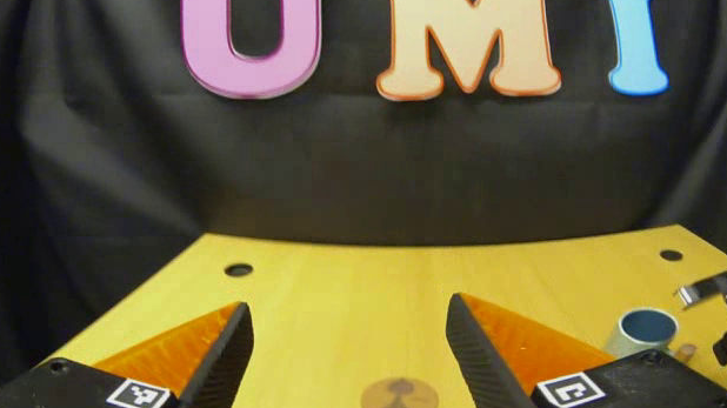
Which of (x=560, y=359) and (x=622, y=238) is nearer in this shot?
(x=560, y=359)

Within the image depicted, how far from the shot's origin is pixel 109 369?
0.277 feet

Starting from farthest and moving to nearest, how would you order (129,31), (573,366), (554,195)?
(554,195) → (129,31) → (573,366)

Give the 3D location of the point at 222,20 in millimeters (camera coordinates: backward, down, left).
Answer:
(-539, -348, 244)

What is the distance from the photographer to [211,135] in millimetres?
630

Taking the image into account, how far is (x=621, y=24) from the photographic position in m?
0.55

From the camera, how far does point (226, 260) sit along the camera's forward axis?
0.65m

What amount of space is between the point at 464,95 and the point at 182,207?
597mm

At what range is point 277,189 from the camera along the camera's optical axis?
685 millimetres

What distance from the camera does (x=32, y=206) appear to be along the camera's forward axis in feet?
2.04

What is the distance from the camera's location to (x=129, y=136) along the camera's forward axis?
0.62 meters

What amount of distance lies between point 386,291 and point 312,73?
42.4cm

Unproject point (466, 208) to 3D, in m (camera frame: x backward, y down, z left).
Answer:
(-0.722, 0.015, -0.202)

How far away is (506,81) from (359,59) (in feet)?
0.90

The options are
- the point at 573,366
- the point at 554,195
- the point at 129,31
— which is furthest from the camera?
the point at 554,195

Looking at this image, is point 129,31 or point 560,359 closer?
point 560,359

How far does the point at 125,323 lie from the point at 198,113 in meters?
0.43

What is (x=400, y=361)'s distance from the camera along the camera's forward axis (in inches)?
16.36

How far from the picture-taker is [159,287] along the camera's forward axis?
0.54m

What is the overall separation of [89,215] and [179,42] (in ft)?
1.52

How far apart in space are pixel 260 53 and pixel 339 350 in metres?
0.54

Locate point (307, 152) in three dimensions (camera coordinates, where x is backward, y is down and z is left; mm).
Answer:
(-655, -103, 99)

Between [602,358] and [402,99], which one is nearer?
[602,358]
